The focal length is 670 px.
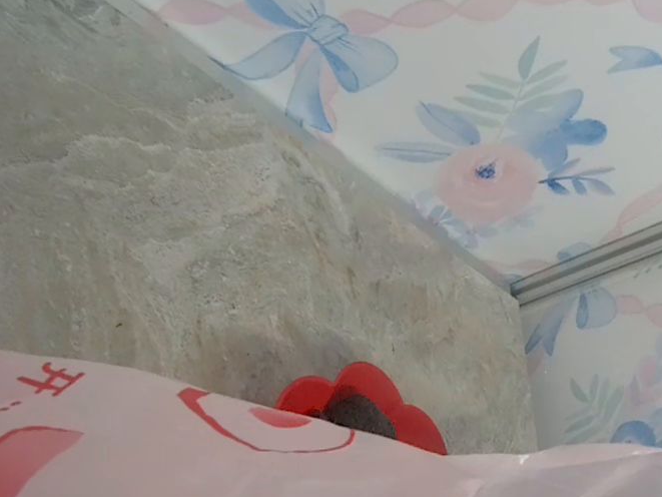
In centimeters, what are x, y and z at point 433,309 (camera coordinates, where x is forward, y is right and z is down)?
(74.4, 11.8, 6.6)

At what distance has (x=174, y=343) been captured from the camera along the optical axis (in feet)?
1.54

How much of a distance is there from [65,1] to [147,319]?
20.7 centimetres

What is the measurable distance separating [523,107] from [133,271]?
416mm

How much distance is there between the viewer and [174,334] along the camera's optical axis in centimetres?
47.3

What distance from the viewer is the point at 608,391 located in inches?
33.35

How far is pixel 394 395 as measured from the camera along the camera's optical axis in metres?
0.55

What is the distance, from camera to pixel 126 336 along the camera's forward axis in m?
0.45

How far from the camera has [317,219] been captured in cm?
63.9

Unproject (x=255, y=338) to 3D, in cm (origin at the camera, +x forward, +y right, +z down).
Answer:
(52.5, -5.3, 6.7)

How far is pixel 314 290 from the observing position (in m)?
0.60

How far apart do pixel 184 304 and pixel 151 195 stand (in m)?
0.07

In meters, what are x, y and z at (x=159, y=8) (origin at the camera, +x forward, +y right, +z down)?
(0.594, -0.126, -0.170)

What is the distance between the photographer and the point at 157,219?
49.9 centimetres

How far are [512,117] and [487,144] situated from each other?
4.4 centimetres

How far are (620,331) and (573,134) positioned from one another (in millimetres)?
295

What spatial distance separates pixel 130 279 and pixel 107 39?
16.6 centimetres

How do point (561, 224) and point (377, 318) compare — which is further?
point (561, 224)

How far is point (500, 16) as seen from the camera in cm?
59.8
